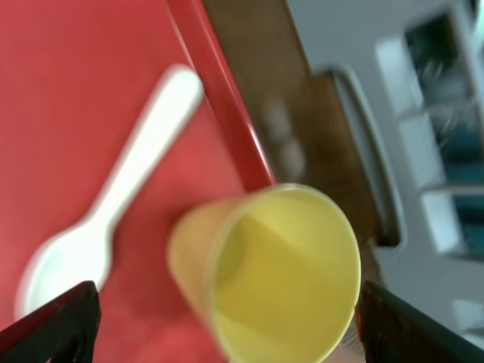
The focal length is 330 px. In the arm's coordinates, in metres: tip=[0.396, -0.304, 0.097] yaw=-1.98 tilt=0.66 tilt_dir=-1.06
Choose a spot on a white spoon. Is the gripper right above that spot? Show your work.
White spoon: at (71, 260)
Going straight down, the gripper lands at: (152, 249)
Error right in the image ≈ -0.042 m
Error up in the image ≈ -0.002 m
Image right, in the arm's axes = (cos(yaw), sin(yaw)) = (cos(-1.98), sin(-1.98)) = (-0.398, -0.917)
Image up, in the arm's axes = (-sin(yaw), cos(yaw)) = (0.917, -0.398)
Move = error right * image right + error up * image up = -0.042 * (-0.398, -0.917) + (-0.002) * (0.917, -0.398) = (0.015, 0.039) m
Target = tip + move = (0.396, -0.304) + (0.015, 0.039) = (0.411, -0.265) m
Distance to move = sqrt(0.015^2 + 0.039^2) = 0.042 m
Lined up (within 0.02 m)? 0.042 >= 0.02, so no
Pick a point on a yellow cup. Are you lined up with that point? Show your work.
Yellow cup: at (265, 262)
Going straight down, the gripper lands at: (152, 249)
Error right in the image ≈ 0.056 m
Error up in the image ≈ -0.005 m
Image right, in the arm's axes = (cos(yaw), sin(yaw)) = (cos(-1.98), sin(-1.98)) = (-0.398, -0.917)
Image up, in the arm's axes = (-sin(yaw), cos(yaw)) = (0.917, -0.398)
Move = error right * image right + error up * image up = 0.056 * (-0.398, -0.917) + (-0.005) * (0.917, -0.398) = (-0.027, -0.049) m
Target = tip + move = (0.396, -0.304) + (-0.027, -0.049) = (0.369, -0.353) m
Distance to move = sqrt((-0.027)^2 + (-0.049)^2) = 0.056 m
Lined up (within 0.02 m)? 0.056 >= 0.02, so no
